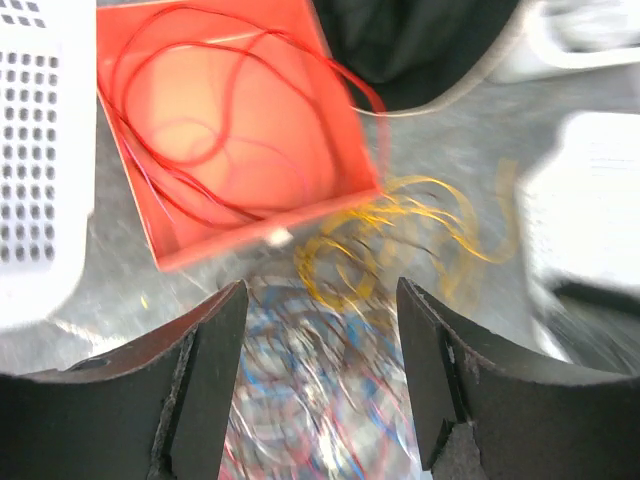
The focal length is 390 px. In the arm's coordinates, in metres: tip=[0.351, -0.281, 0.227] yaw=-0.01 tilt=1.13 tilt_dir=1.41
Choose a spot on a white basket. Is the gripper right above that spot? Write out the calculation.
White basket: pixel (47, 42)
Going straight down, the gripper lands at: (251, 312)
Offset right in the image ≈ -0.178 m
Offset up in the image ≈ 0.215 m
Image right, in the arm's axes = (cos(yaw), sin(yaw)) = (cos(-0.01), sin(-0.01)) = (1.000, -0.010)
Image up, in the arm's axes = (-sin(yaw), cos(yaw)) = (0.010, 1.000)
Move = offset right × image right + offset up × image up = -0.178 × (1.000, -0.010) + 0.215 × (0.010, 1.000) = (-0.176, 0.217) m
Goal = tip + move = (0.351, -0.281) + (-0.176, 0.217) = (0.175, -0.064) m
Distance to move = √((-0.176)² + 0.217²) = 0.279 m
Lined up (within 0.02 m)? 0.279 ≥ 0.02, so no
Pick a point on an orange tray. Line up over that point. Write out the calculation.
Orange tray: pixel (276, 164)
Going straight down, the gripper lands at: (251, 312)
Offset right in the image ≈ 0.017 m
Offset up in the image ≈ 0.136 m
Image right, in the arm's axes = (cos(yaw), sin(yaw)) = (cos(-0.01), sin(-0.01)) = (1.000, -0.010)
Image up, in the arm's axes = (-sin(yaw), cos(yaw)) = (0.010, 1.000)
Move = offset right × image right + offset up × image up = 0.017 × (1.000, -0.010) + 0.136 × (0.010, 1.000) = (0.018, 0.136) m
Goal = tip + move = (0.351, -0.281) + (0.018, 0.136) = (0.369, -0.145) m
Distance to move = √(0.018² + 0.136²) = 0.137 m
Lined up before moving (within 0.02 m)? 0.137 ≥ 0.02, so no
